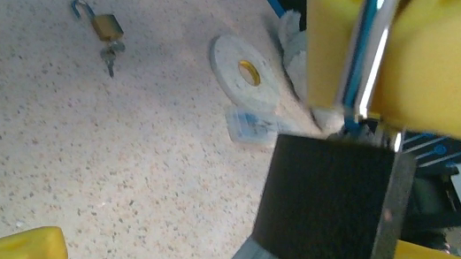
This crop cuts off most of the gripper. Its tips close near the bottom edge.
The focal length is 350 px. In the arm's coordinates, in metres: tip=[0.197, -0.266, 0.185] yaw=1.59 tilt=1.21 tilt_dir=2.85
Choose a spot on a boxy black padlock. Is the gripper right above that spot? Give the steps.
Boxy black padlock: pixel (333, 215)
Going straight down, the gripper lands at: (200, 247)
Error right in the image ≈ -0.002 m
Error up in the image ≈ -0.004 m
Image right, in the arm's axes = (cos(yaw), sin(yaw)) = (cos(1.59), sin(1.59)) = (-0.019, 1.000)
Image up, in the arm's axes = (-sin(yaw), cos(yaw)) = (-1.000, -0.019)
Move = error right · image right + error up · image up = -0.002 · (-0.019, 1.000) + (-0.004) · (-1.000, -0.019) = (0.004, -0.002) m
New position = tip + move = (0.197, -0.266) + (0.004, -0.002) = (0.201, -0.268) m
Distance to move = √(0.004² + (-0.002)²) = 0.004 m
Lined up (within 0.02 m)? 0.004 < 0.02, so yes
